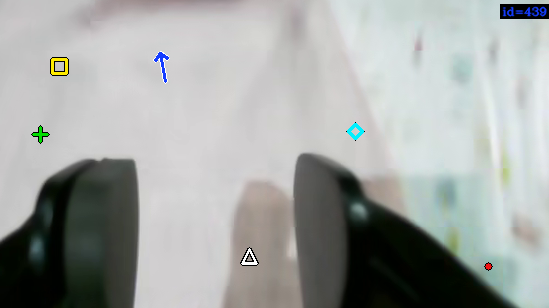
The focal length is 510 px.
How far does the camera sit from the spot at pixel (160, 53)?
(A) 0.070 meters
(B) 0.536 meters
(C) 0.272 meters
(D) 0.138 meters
C
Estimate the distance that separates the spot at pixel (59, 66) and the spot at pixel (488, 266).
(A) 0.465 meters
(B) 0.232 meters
B
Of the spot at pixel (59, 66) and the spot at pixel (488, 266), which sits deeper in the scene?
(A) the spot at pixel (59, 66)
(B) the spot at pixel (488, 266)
A
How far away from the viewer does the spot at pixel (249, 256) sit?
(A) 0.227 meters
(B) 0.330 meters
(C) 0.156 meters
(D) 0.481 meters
A
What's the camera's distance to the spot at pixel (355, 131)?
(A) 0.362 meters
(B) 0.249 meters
B
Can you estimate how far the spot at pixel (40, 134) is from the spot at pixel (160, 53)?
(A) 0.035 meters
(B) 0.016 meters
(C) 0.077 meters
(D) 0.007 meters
C
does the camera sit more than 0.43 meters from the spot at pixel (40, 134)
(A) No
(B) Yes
A
